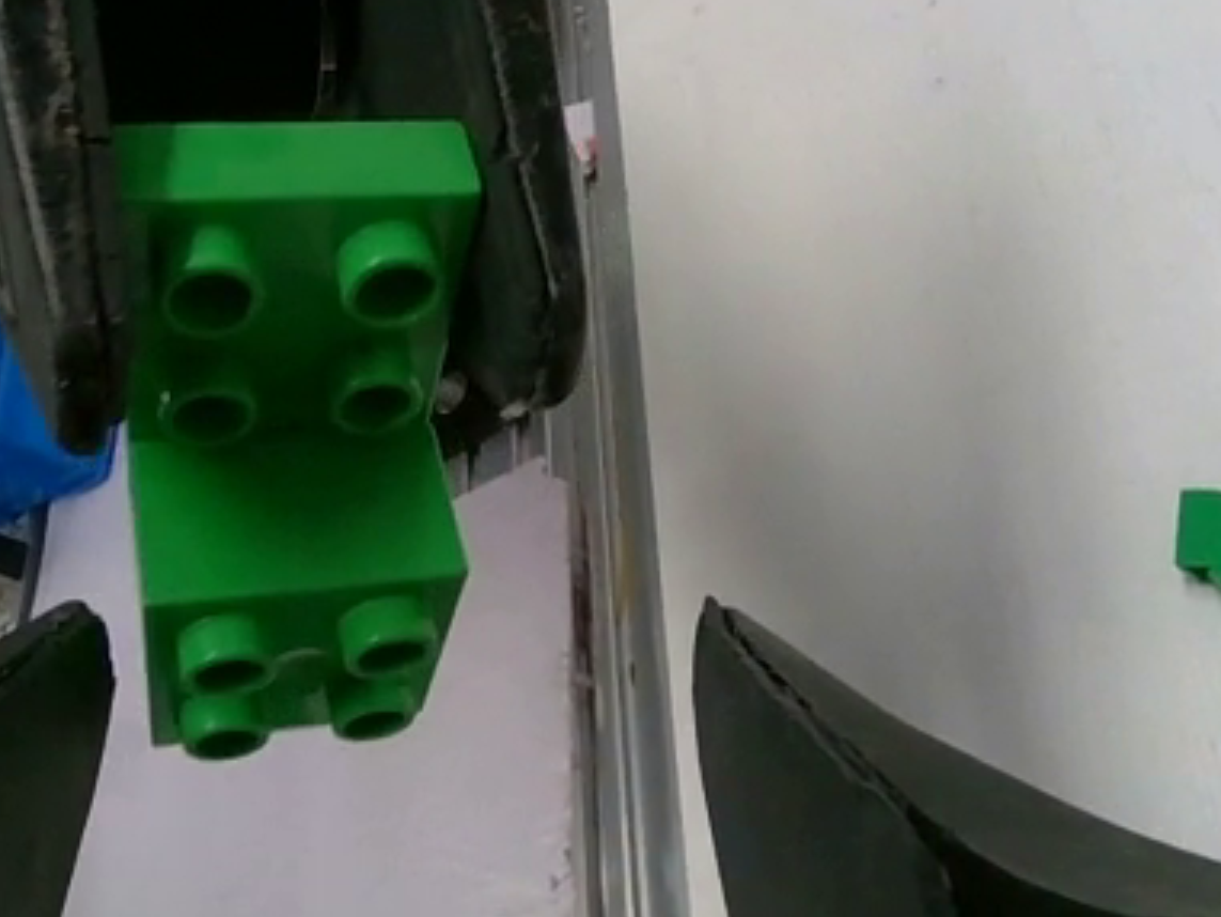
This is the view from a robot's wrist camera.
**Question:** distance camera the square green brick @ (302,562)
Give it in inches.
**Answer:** 4.6 inches from the camera.

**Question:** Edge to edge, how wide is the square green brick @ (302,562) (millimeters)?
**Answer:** roughly 29 millimeters

